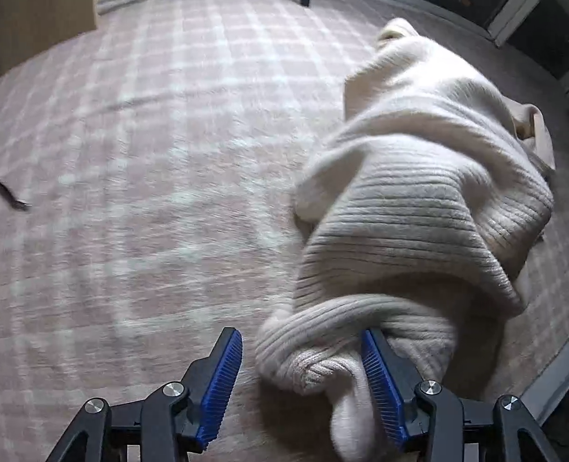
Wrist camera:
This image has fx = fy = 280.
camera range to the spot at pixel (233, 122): 0.227 m
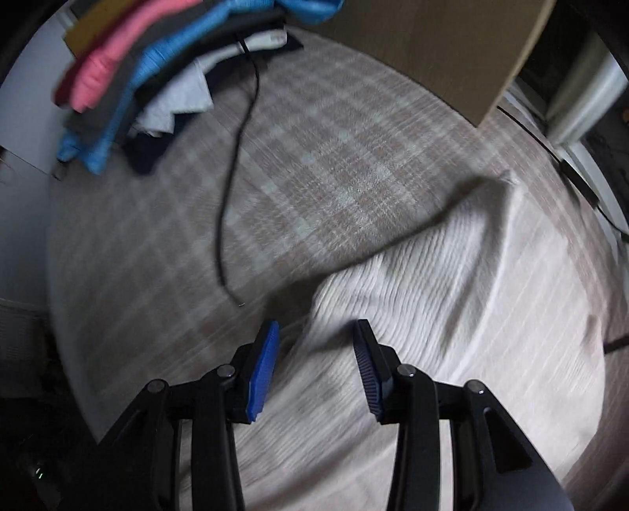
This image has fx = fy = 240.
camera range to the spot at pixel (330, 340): 0.139 m
